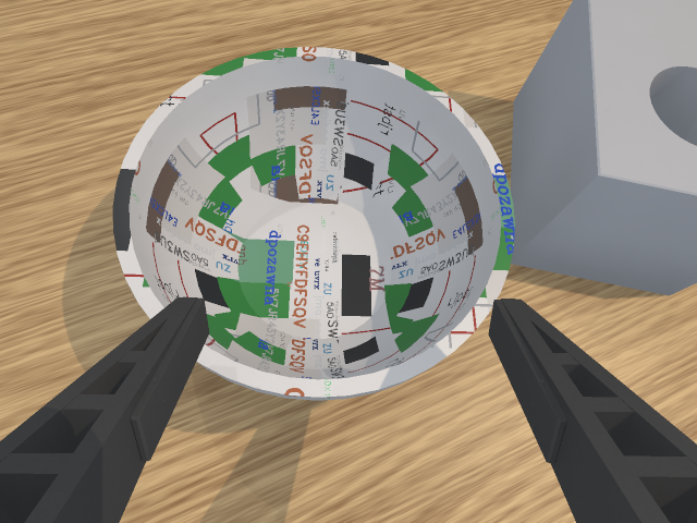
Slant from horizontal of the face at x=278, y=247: 0°
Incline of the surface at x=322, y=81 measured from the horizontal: 83°
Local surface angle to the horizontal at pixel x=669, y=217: 90°
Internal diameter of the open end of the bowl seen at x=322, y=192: 10.7 centimeters
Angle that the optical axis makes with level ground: 66°
